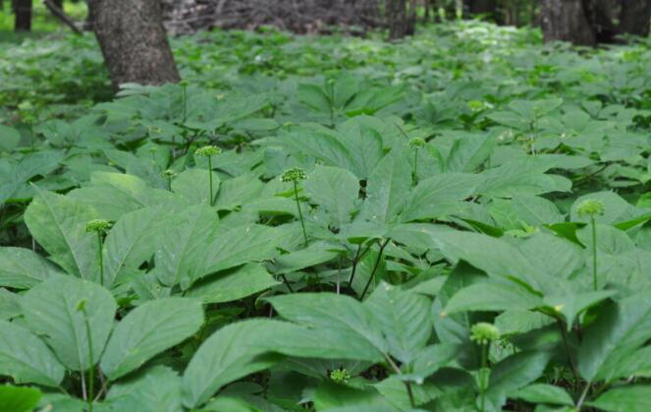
the green leaf seen at 493,258 depth value: 90.2 cm
